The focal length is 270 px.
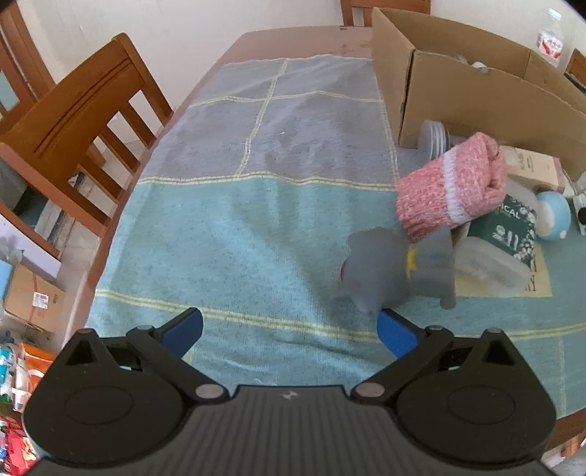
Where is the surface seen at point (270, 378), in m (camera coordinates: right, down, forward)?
(-0.012, 0.082, 0.155)

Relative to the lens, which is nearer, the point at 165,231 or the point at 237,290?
the point at 237,290

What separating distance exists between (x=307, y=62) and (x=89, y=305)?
0.441m

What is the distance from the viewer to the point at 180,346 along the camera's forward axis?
10.9cm

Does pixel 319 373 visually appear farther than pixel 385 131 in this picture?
No

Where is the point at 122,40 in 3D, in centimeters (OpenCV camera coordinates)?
(-36.9, -45.6, 38.2)

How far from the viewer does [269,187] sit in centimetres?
22.9

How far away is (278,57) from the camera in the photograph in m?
0.399

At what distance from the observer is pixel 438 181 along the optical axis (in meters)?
0.153

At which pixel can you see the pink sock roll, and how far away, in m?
(450, 187), 0.143 m

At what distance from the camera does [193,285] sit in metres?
0.194

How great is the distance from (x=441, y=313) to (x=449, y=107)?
0.174 meters

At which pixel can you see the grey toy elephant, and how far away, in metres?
(399, 270), 0.144 metres

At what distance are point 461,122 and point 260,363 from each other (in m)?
0.261

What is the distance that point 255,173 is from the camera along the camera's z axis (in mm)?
240

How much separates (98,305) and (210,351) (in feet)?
0.383

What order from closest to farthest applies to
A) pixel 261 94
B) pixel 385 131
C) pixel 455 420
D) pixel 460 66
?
pixel 455 420
pixel 460 66
pixel 385 131
pixel 261 94

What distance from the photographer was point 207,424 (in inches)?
1.83

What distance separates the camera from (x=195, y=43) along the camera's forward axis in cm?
96.2
